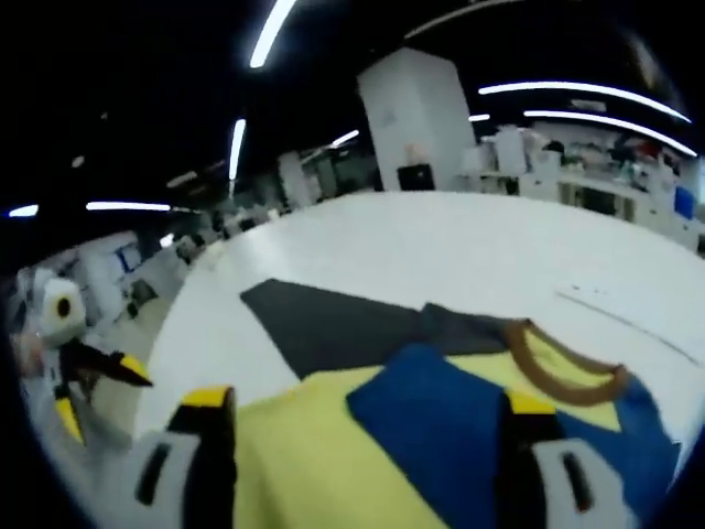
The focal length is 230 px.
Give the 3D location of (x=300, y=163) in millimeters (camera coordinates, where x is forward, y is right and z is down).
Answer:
(5021, -1564, -3047)

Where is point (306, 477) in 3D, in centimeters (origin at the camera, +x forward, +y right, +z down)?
(11.6, -3.9, 13.3)

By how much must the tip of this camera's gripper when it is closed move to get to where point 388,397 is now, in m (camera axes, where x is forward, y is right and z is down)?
(0.040, 0.009, 0.033)

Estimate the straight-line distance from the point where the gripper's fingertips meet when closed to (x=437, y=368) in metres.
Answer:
0.076

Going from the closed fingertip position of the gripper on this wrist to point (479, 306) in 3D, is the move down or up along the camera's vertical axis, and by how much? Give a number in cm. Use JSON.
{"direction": "up", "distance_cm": 3.1}

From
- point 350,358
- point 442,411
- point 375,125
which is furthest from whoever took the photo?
point 375,125

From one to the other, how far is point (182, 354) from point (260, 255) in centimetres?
46.4

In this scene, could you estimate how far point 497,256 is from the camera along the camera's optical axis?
340 mm

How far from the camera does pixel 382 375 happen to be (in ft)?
0.622

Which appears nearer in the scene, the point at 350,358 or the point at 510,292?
the point at 350,358

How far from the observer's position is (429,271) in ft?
1.137

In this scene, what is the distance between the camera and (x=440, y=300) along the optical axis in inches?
10.82

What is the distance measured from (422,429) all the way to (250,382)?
179 millimetres

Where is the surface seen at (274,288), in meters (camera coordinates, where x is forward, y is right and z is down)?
(0.418, -0.168, 0.004)

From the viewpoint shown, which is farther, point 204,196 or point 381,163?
point 204,196

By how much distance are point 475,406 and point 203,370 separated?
0.312 metres

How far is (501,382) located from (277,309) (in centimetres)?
31.5

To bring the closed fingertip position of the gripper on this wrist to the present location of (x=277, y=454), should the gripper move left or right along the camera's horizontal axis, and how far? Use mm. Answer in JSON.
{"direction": "left", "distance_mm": 78}

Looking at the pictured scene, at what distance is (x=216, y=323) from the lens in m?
0.347

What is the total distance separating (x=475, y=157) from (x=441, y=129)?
0.593 meters

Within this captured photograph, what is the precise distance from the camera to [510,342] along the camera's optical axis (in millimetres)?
178

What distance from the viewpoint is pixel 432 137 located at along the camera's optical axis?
6.845 ft

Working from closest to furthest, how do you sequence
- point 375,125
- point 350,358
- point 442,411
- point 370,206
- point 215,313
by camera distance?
point 442,411, point 350,358, point 215,313, point 370,206, point 375,125

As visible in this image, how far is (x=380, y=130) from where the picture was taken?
2.502 metres

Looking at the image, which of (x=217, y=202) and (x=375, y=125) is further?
(x=217, y=202)

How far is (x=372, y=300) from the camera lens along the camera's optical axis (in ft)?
1.007

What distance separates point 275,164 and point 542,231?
5.758 m
